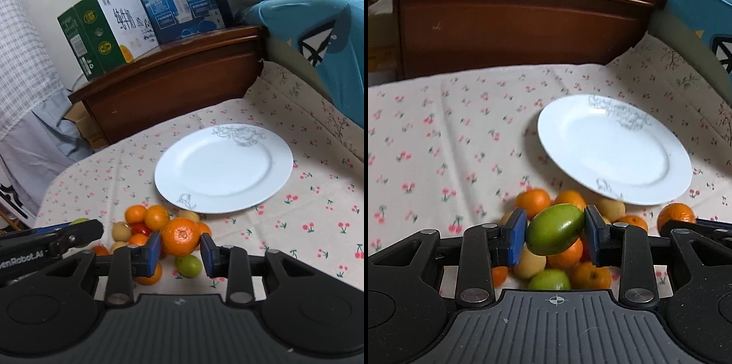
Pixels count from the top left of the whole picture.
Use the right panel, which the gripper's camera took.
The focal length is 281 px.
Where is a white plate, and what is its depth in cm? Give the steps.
Position in the image: (613, 149)
Edge pixels: (538, 117), (691, 181)
Span in the image = sqrt((691 - 538)^2 + (181 - 117)^2) = 166 px
Physical span: about 20.6 cm
Distance from the camera = focal length * physical span / span in the image = 281 * 20.6 / 166 = 34.9 cm
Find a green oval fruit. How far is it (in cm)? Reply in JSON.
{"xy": [555, 229], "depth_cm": 13.2}
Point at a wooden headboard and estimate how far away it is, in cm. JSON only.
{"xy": [520, 21], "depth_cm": 42.5}
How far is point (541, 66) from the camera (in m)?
0.470
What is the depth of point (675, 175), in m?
0.323
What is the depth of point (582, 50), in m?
0.500
